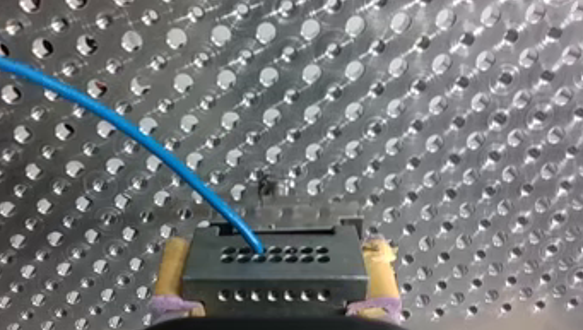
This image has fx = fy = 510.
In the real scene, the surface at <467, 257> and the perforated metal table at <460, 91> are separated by 4.2 inches, point to point.
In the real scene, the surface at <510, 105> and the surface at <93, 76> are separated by 8.4 inches, point to point.
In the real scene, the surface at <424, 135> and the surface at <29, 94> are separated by 8.0 inches, point to point.
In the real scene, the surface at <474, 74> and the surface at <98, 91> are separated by 7.5 inches, point to point.
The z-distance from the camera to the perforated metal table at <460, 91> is 10.6 inches.
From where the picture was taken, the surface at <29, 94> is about 10.0 inches away.
